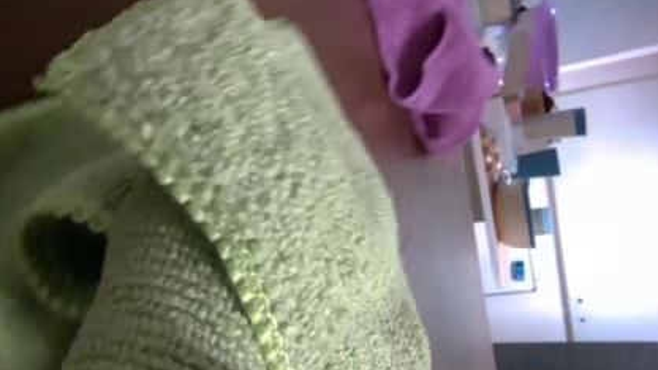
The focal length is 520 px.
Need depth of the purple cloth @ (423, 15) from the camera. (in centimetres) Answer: ~44.4 centimeters
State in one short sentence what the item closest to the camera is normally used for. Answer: It is normally used for wiping and drying surfaces.
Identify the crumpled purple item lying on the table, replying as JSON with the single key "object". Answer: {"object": "cloth"}
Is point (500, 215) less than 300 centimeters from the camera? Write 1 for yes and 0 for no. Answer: 1
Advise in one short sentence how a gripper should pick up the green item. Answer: Pinch a raised fold or a loose edge of the soft fabric and lift it gently.
